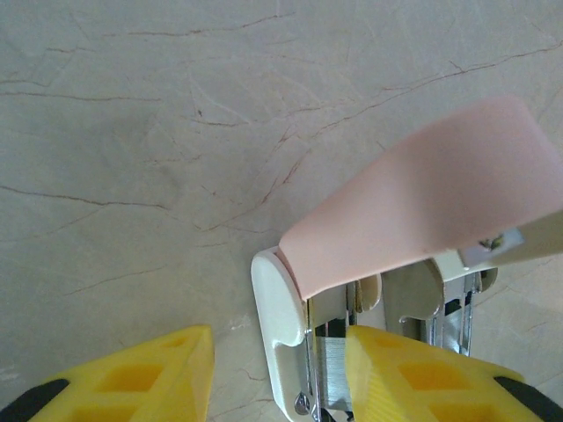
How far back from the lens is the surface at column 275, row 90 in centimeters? 9.7
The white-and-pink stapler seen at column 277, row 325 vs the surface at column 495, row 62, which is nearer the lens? white-and-pink stapler seen at column 277, row 325
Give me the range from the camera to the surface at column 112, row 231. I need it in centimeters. 8.6
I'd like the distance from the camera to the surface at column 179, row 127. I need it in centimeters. 8.8
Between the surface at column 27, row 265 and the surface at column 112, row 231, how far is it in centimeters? 1.9
